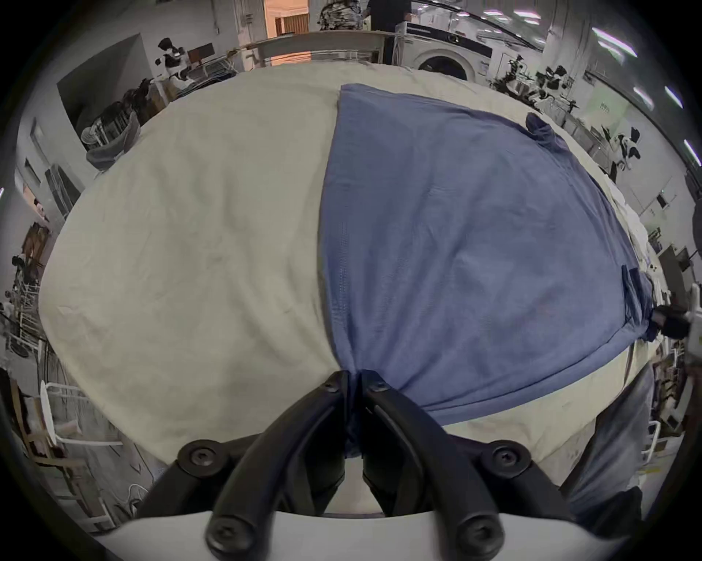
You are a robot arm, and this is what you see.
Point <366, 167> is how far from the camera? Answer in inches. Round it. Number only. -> 8
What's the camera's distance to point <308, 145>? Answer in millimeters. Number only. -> 191
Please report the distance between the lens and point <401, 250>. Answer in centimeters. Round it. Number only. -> 18
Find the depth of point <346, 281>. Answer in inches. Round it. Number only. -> 7
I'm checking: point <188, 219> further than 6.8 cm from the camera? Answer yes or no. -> yes
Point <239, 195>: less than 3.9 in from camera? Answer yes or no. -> no
